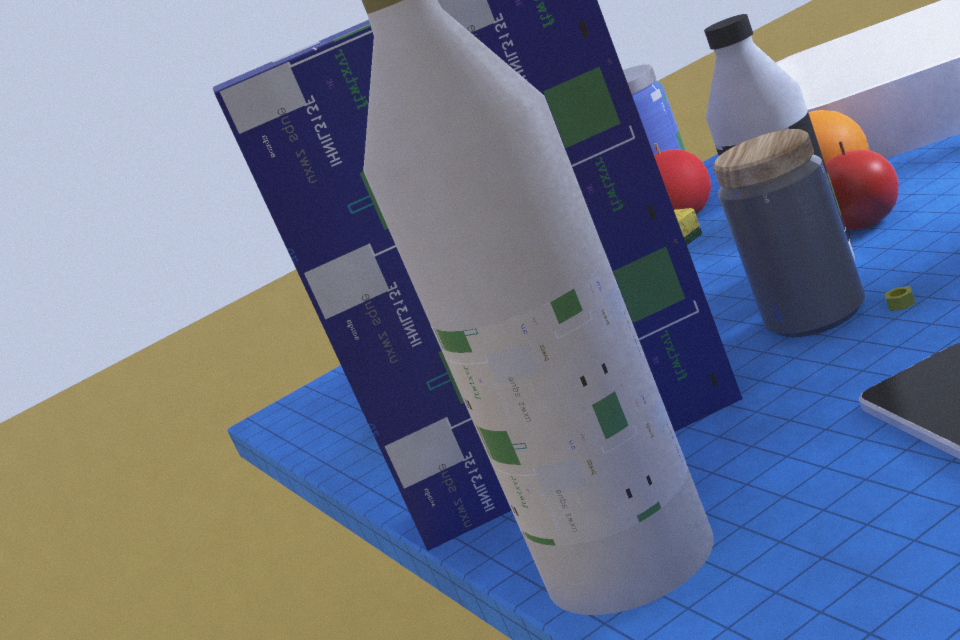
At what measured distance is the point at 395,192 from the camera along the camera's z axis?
0.55m

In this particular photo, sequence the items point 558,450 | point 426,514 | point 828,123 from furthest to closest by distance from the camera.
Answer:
1. point 828,123
2. point 426,514
3. point 558,450

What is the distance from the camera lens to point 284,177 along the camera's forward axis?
673 mm

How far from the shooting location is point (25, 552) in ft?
11.42

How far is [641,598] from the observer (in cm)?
59.9

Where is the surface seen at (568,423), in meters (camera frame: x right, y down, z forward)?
(0.040, 0.046, 0.572)

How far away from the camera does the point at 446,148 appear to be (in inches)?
21.02

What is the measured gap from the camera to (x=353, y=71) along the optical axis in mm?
669

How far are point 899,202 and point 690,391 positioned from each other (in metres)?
0.32

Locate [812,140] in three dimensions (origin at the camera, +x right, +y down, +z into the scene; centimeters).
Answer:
(22.4, -12.1, 86.2)

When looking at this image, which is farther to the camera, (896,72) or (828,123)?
(896,72)

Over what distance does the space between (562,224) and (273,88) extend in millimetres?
194

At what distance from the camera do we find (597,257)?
575 mm

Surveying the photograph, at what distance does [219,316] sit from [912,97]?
14.443 ft

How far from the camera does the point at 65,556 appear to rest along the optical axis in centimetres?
332.9

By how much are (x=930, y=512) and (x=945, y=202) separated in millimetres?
413

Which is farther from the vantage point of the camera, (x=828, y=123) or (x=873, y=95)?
(x=873, y=95)

